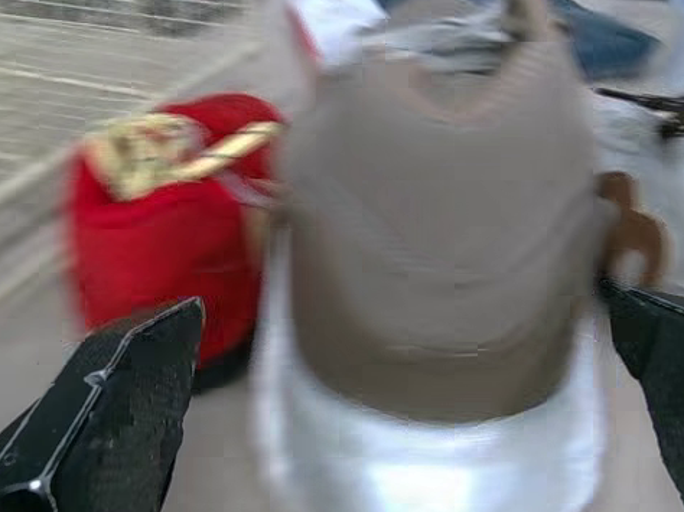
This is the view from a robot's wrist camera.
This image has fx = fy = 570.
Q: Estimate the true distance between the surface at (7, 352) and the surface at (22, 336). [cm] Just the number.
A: 0.7
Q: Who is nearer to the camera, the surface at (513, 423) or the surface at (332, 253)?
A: surface at (332, 253)
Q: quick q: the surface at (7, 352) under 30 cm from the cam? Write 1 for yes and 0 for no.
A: 1
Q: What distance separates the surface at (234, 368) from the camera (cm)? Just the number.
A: 18.1
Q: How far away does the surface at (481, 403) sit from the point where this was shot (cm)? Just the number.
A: 13.6
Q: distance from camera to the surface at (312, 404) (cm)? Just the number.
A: 14.8
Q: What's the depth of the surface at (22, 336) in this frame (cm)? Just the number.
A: 19.7
